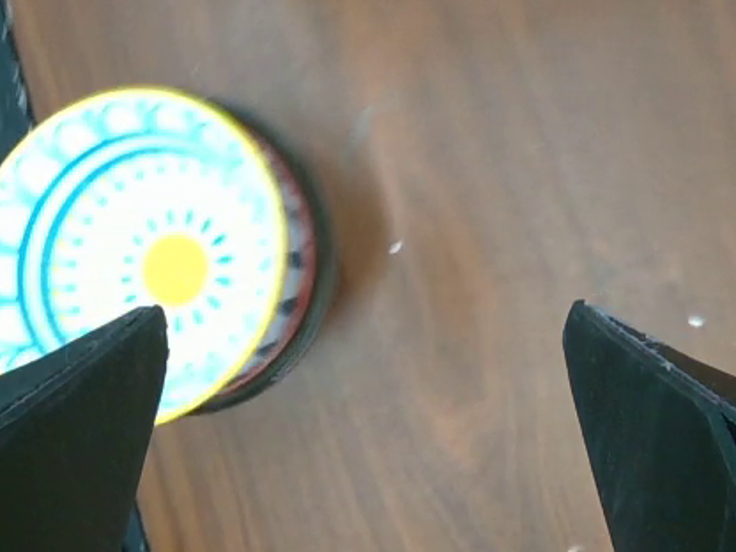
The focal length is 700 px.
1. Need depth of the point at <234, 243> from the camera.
26.3 centimetres
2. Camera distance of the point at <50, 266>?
26.8 centimetres
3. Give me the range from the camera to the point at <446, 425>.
33.6 centimetres
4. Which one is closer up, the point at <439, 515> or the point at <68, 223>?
the point at <68, 223>
